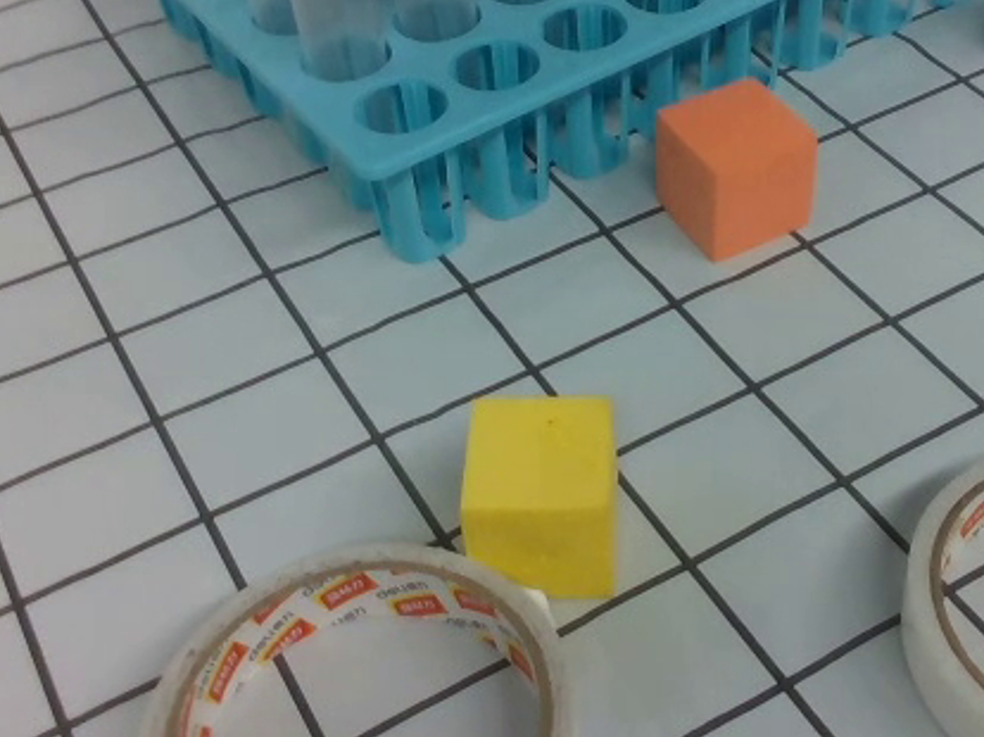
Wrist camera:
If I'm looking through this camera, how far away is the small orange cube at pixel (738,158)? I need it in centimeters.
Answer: 41.0 centimeters.
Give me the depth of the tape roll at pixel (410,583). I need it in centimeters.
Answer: 33.3 centimeters.
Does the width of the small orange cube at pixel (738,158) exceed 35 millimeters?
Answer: Yes.
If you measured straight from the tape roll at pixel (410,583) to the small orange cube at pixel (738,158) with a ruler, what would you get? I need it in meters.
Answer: 0.155 meters.
